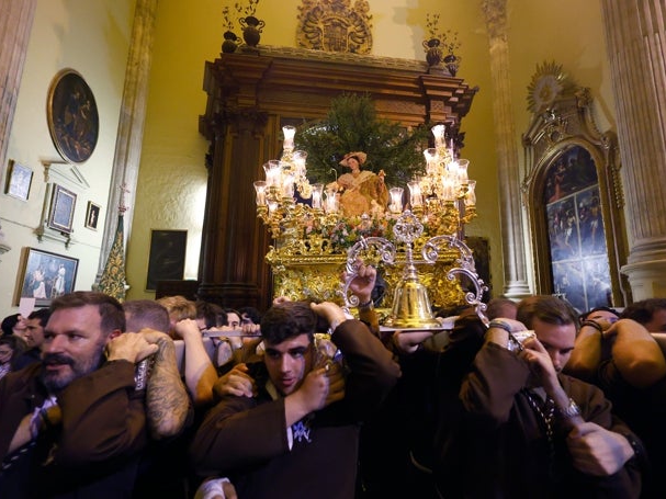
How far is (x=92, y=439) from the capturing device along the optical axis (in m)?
1.04

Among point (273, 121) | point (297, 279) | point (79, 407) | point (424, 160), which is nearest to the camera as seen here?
point (79, 407)

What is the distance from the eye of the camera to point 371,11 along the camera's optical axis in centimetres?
937

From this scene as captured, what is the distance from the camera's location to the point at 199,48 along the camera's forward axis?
28.8 feet

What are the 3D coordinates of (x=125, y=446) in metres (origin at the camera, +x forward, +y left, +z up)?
(1.10, 0.65, -0.62)

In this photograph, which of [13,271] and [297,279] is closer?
[297,279]

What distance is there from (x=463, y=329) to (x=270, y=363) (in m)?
0.80

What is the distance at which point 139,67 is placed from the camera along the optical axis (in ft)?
26.6

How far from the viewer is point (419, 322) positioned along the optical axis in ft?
5.25

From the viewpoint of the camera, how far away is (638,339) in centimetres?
151

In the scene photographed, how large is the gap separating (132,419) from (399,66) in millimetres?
7036

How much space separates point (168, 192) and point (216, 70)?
3446mm

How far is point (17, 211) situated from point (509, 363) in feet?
20.9

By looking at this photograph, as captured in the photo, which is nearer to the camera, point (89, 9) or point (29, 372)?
point (29, 372)

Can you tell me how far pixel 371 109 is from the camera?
15.5ft

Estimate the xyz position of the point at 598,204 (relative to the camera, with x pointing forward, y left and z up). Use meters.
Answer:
(6.62, -4.82, 0.82)

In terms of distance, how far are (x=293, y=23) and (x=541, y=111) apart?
6.27m

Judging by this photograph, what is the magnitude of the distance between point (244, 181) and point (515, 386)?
4.81 m

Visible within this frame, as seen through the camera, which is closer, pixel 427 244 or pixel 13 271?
pixel 427 244

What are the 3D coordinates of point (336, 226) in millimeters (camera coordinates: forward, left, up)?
(3543, -30, 229)

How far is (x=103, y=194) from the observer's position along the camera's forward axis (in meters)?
7.05

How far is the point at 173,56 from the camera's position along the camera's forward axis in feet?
28.4

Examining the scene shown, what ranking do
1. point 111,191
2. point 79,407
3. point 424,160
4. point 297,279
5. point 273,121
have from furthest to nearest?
point 111,191 > point 273,121 > point 424,160 > point 297,279 > point 79,407
